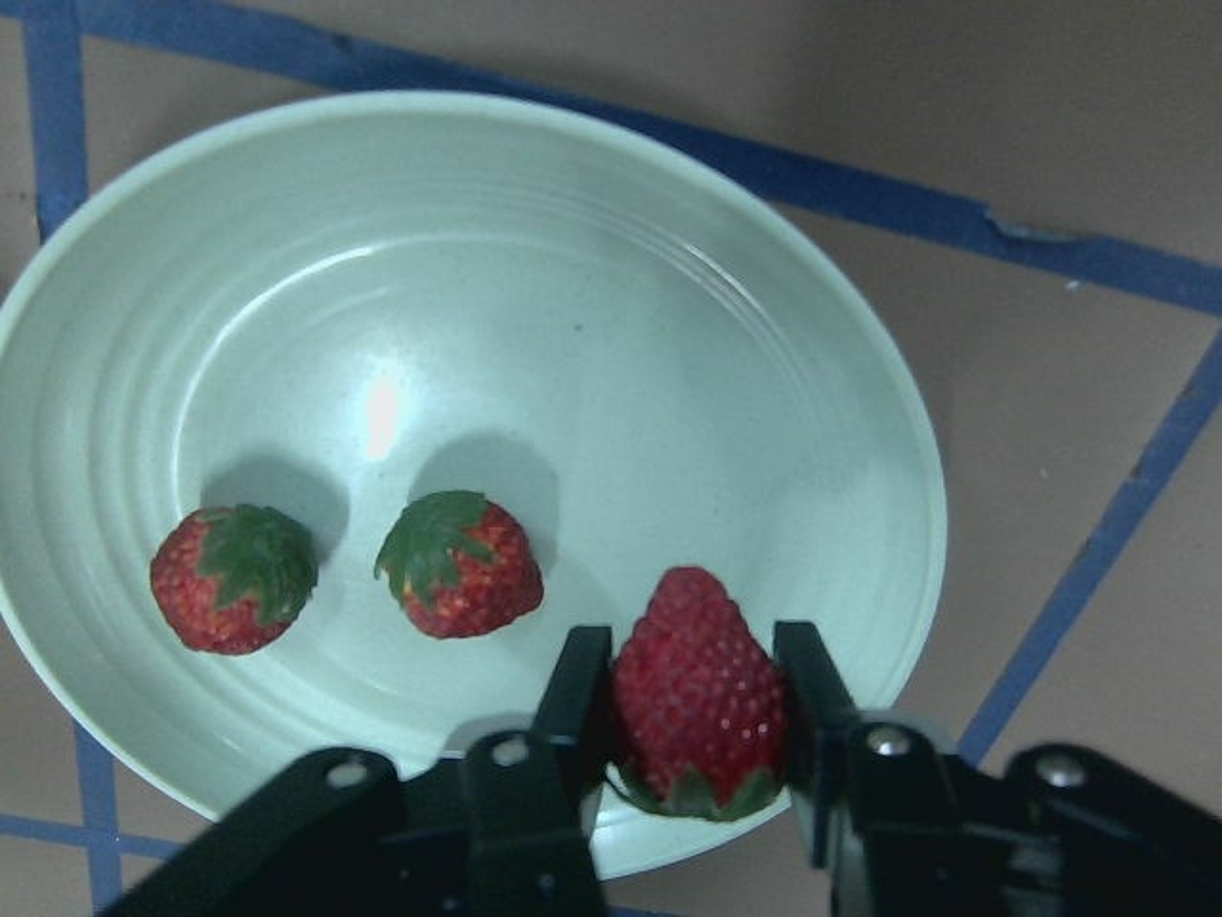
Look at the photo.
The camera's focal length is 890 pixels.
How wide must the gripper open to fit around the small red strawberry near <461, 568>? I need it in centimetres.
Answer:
2.9 centimeters.
